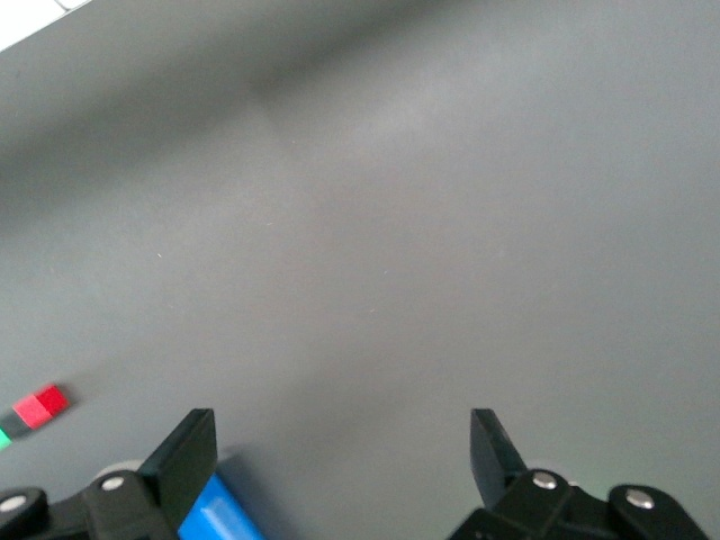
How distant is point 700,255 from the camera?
1.917 ft

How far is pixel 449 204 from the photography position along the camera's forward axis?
22.69 inches

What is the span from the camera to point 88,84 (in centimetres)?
54.9

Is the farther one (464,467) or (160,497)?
(464,467)

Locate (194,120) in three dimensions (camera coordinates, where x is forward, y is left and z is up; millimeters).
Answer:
(558, 218, 194)

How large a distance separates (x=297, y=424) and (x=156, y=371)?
0.210 metres

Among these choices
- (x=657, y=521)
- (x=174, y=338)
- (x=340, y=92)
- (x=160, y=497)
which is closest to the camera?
(x=657, y=521)

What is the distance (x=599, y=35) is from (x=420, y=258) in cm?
36.0

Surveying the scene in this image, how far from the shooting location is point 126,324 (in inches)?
23.38

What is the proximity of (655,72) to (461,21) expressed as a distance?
0.257m

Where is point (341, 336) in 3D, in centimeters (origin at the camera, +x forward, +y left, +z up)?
(60.0, 2.9, -9.0)

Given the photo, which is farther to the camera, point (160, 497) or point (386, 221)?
point (386, 221)

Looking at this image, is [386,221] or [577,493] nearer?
[577,493]

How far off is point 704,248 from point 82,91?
845mm

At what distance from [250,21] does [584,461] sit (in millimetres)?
747

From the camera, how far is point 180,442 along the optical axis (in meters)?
0.127

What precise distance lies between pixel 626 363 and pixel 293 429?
0.476 m

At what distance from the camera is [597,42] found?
54.6 centimetres

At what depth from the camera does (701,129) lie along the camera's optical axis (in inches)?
22.12

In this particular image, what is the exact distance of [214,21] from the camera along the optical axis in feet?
1.771

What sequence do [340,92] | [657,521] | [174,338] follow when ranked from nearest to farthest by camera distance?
[657,521], [340,92], [174,338]

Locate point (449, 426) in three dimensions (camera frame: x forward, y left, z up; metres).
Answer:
(0.616, -0.123, -0.220)

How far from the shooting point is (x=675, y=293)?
591mm
